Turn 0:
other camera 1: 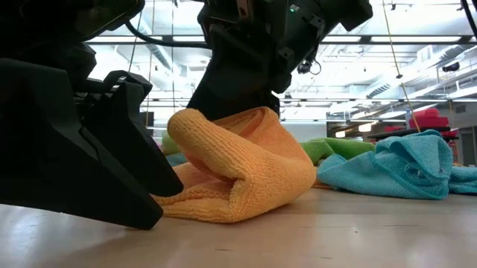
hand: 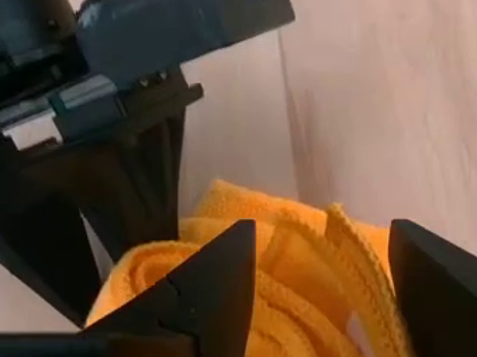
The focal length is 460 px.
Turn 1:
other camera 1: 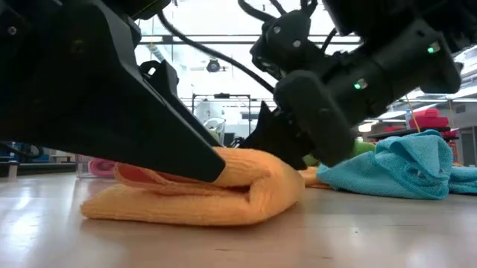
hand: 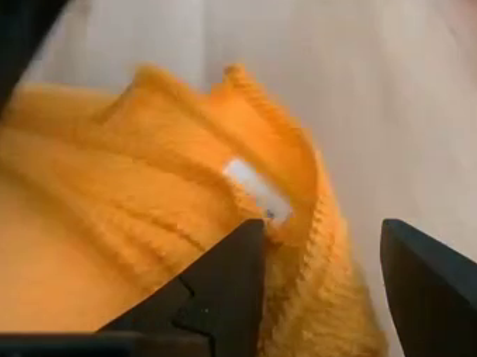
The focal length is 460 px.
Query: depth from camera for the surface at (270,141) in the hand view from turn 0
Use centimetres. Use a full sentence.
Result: The estimated depth of the surface at (270,141) in the hand view from turn 0 from the camera is 18.6 cm.
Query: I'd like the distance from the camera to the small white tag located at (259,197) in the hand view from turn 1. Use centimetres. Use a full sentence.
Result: The camera sees the small white tag located at (259,197) in the hand view from turn 1 at a depth of 12.1 cm.
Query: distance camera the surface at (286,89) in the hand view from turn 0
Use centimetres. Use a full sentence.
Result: The camera's distance to the surface at (286,89) in the hand view from turn 0 comes out to 19.1 cm.
